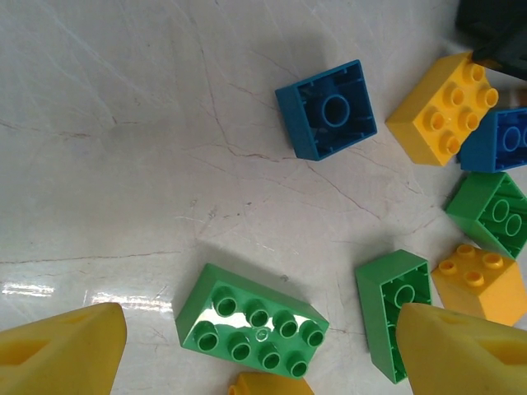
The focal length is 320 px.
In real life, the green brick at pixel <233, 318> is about 6.5cm long.
